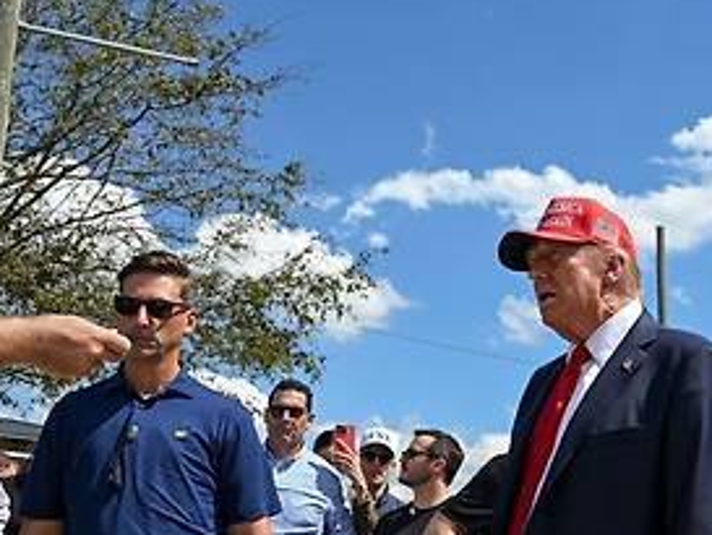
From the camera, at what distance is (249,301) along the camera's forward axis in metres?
17.6

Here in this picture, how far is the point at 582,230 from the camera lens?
325 centimetres

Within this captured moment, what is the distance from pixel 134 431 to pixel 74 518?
1.06ft

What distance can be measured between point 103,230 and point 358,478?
10.2 meters

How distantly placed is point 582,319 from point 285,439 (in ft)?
11.4

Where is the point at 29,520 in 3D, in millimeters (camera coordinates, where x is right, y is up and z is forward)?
(-1052, -828, 4276)

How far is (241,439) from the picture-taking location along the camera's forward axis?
419 centimetres

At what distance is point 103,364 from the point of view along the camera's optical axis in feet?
8.07

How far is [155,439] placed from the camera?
161 inches

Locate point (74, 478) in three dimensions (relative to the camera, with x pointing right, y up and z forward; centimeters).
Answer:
(-89, -67, 416)

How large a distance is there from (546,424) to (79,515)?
1623 millimetres

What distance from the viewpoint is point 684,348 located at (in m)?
3.00

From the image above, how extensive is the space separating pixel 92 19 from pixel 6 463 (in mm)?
9975

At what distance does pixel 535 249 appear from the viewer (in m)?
3.32

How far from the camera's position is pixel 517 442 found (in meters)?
3.36

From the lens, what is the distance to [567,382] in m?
3.27

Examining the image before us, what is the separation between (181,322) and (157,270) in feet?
0.61

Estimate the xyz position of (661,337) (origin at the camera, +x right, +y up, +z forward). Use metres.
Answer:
(0.75, -0.17, 3.07)
